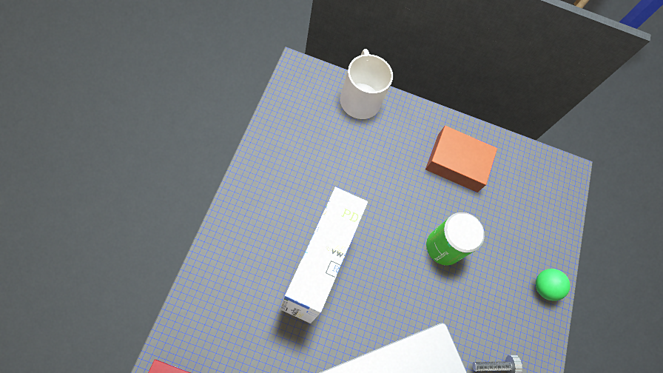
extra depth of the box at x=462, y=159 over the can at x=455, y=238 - 14 cm
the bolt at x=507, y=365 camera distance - 88 cm
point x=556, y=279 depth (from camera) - 92 cm
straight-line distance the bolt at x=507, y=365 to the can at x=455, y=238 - 25 cm
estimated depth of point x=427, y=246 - 96 cm
